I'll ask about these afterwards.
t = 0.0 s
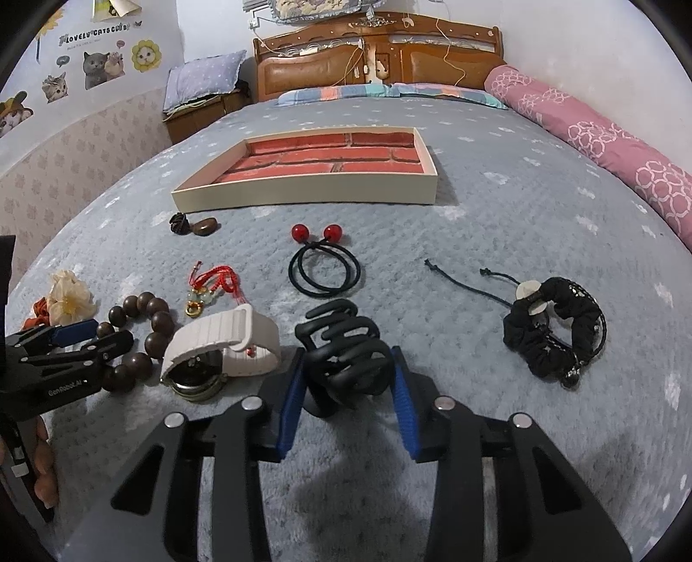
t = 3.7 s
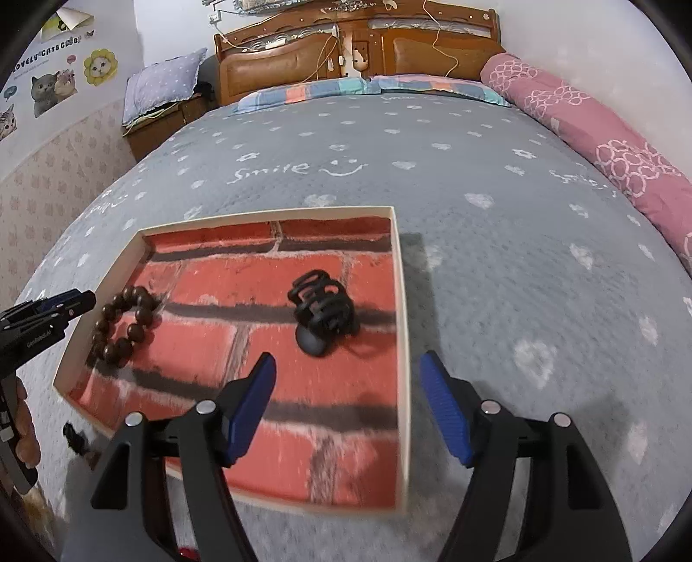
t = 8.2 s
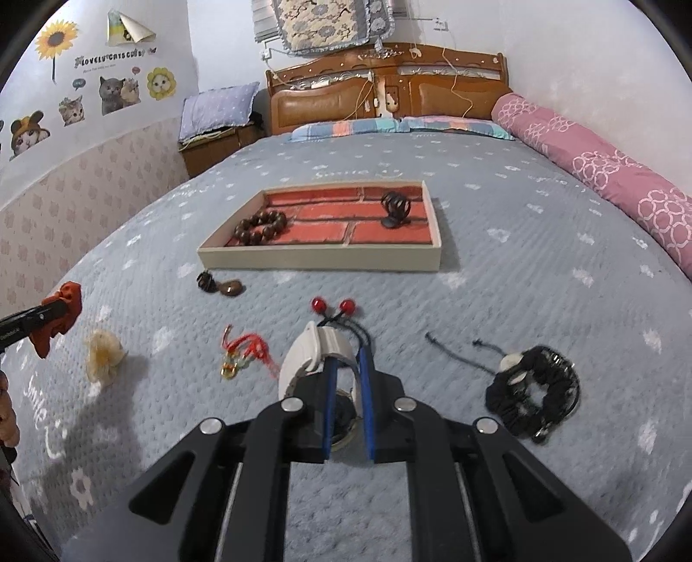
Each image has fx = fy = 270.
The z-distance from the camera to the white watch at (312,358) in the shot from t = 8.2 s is 115 millimeters.
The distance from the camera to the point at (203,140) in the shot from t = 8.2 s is 1569 millimeters.
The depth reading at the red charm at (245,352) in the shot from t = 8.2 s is 235 millimeters.
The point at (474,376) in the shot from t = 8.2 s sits 189 millimeters from the camera.
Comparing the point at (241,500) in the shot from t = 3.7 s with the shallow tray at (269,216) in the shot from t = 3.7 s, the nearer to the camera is the point at (241,500) in the shot from t = 3.7 s.
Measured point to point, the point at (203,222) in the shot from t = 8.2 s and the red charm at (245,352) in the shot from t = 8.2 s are 418 millimeters apart.
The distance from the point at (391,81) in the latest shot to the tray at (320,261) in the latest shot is 1779 millimeters.
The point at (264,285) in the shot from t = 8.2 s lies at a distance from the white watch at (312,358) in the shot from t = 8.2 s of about 219 millimeters.
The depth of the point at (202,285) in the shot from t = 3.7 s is 238 millimeters.
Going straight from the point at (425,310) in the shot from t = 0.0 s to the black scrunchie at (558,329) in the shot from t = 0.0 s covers 99 millimeters.
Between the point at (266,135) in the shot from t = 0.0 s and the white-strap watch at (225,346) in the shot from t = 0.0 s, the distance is 464 millimeters.
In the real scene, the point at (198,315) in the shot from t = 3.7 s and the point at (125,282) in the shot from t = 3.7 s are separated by 155 millimeters, point to point.
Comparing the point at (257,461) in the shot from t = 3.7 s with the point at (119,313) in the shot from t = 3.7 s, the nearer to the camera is the point at (257,461) in the shot from t = 3.7 s.
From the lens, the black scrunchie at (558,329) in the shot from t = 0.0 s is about 138 millimeters away.
